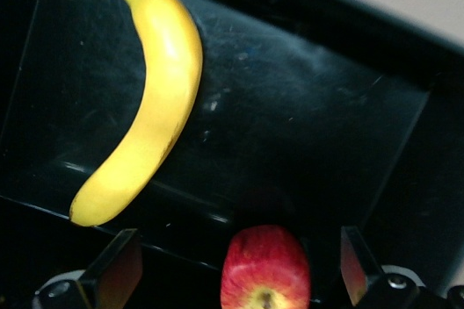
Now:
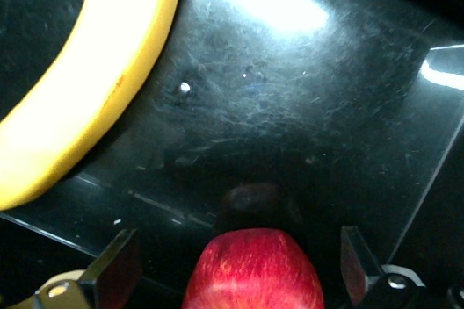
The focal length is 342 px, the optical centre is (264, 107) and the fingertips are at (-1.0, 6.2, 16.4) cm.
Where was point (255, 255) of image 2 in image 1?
[264, 245]
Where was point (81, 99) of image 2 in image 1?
[146, 156]
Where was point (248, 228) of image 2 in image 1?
[258, 225]
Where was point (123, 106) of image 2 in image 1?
[168, 152]
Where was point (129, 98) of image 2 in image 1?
[172, 146]
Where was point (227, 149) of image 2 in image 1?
[240, 173]
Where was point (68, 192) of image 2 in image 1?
[133, 207]
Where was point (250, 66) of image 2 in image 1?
[253, 116]
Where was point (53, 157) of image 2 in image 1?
[129, 193]
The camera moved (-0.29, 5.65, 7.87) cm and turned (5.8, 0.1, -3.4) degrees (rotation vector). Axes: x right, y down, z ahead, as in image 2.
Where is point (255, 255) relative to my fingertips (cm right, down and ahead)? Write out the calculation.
Same point in image 1: (264, 245)
Lens distortion: small
With the camera's turn undone = (264, 245) rotated by (-5.8, -0.1, 3.4) degrees = (254, 287)
Parallax in y = 287 − 255 = 32 px
Pixels from centre = 287 − 107 = 180 px
Depth = (focal length × move down − pixels from centre × move ahead) / parallax = (342 × 5.65 − 180 × 7.87) / 32 = (1932.3 − 1416.6) / 32 = 515.7 / 32 = 16.1 cm
Right of the camera = (x − centre x) × depth / focal length = (255 − 264) × 16.1 / 342 = -0.4 cm
Down from the camera = (y − centre y) × depth / focal length = (255 − 107) × 16.1 / 342 = 7.0 cm
From the fingertips = (right, down, depth) − fingertips = (-0.4, 7.0, 16.1) − (-1.0, 6.2, 16.4) = (0.6, 0.8, -0.3) cm
Is that point where the fingertips would close? yes
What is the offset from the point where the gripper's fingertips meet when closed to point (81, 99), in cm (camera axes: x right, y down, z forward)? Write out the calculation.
Same point in image 1: (146, 156)
Lens distortion: small
With the camera's turn undone = (146, 156) rotated by (-5.8, -0.1, 3.4) degrees = (139, 185)
Parallax in y = 185 − 99 = 86 px
Pixels from centre = 185 − 107 = 78 px
Depth = (focal length × move down − pixels from centre × move ahead) / parallax = (342 × 5.65 − 78 × 7.87) / 86 = (1932.3 − 613.86) / 86 = 1318.44 / 86 = 15.3 cm
Right of the camera = (x − centre x) × depth / focal length = (81 − 264) × 15.3 / 342 = -8.2 cm
Down from the camera = (y − centre y) × depth / focal length = (99 − 107) × 15.3 / 342 = -0.4 cm
From the fingertips = (right, down, depth) − fingertips = (-8.2, -0.4, 15.3) − (-1.0, 6.2, 16.4) = (-7.2, -6.6, -1.1) cm
Is that point where the fingertips would close? no
